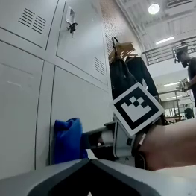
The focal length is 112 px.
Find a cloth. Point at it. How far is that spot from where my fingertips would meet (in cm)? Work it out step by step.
Where the fingertips would meet: at (97, 158), depth ≈ 11.0 cm
Cloth: at (68, 141), depth ≈ 19.6 cm
Forward = object depth - fingertip depth = 19.6 - 11.0 = 8.6 cm
Right of the fingertips ≈ -4.7 cm
Down from the fingertips ≈ 1.0 cm
Total distance = √(forward² + right² + down²) = √(8.6² + (-4.7)² + 1.0²) = 9.9 cm
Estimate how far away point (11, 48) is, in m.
0.180
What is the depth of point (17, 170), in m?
0.157
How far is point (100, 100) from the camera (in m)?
0.398
